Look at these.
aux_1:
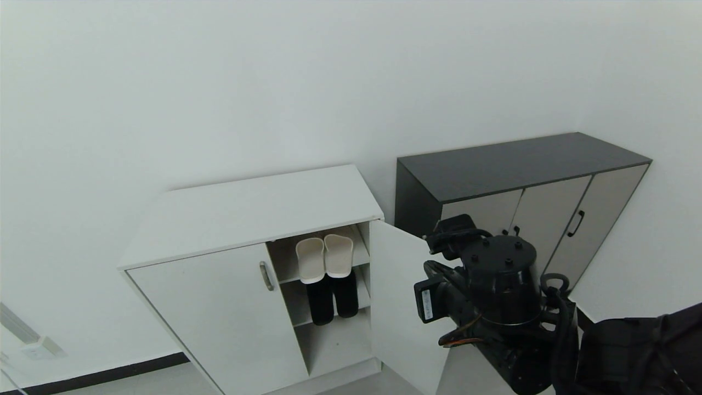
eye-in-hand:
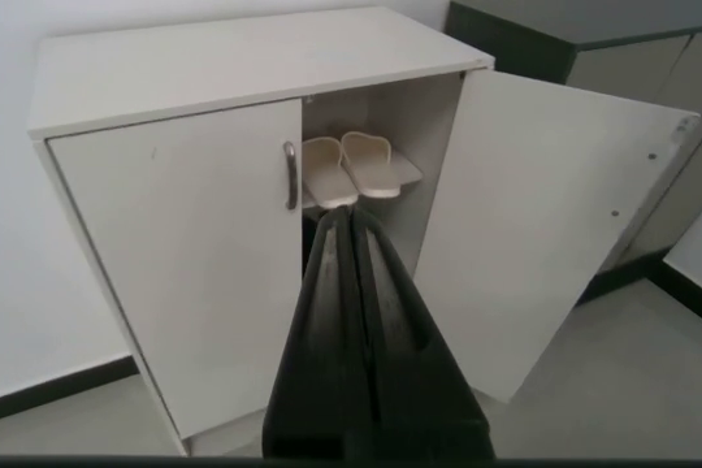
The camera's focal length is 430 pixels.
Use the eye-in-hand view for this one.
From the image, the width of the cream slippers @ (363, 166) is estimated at 73 millimetres.
